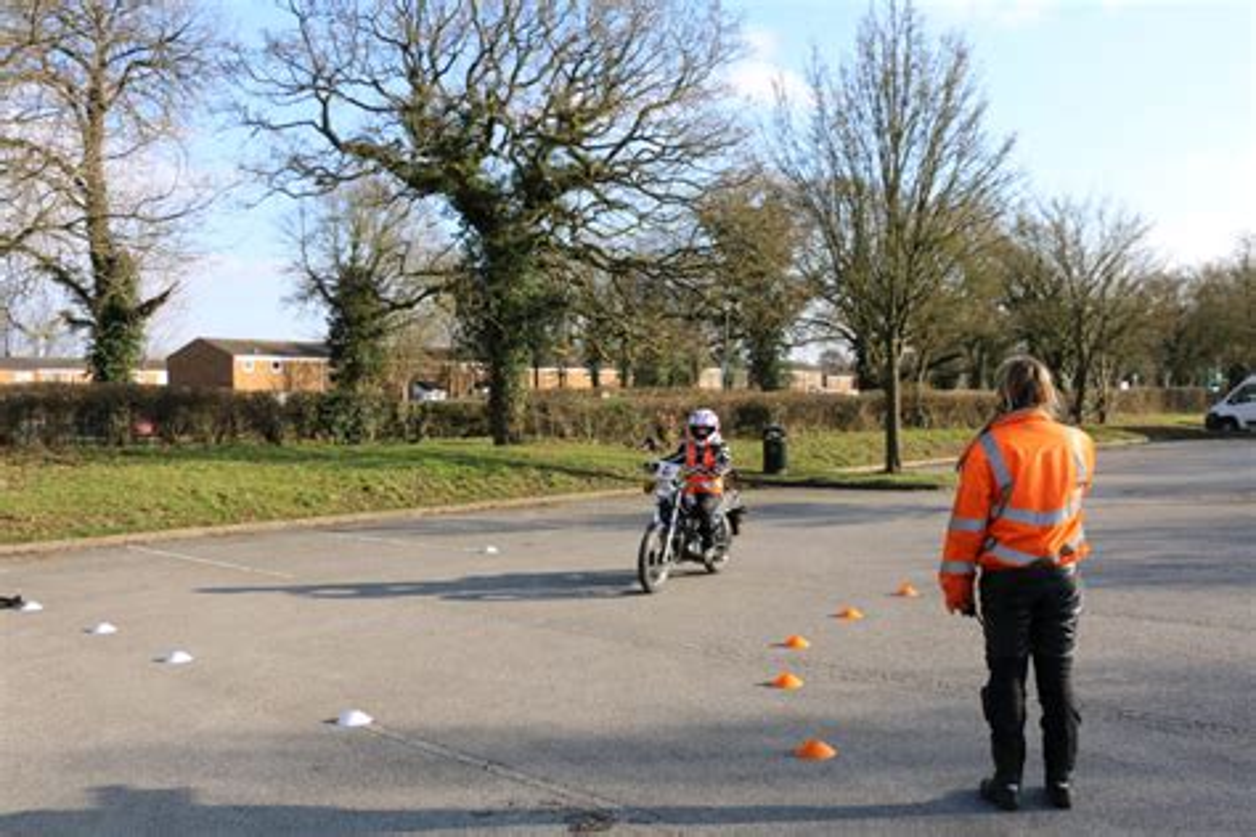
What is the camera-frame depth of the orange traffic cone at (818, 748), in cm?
527.3
